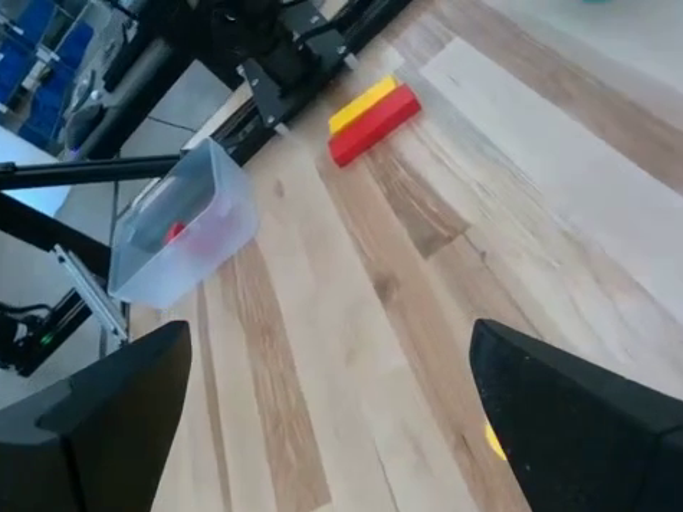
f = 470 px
> How much space is there between your fingertips and the yellow block at (x=387, y=85)? No need to be exact. Tell me briefly.
Distance is 39 centimetres.
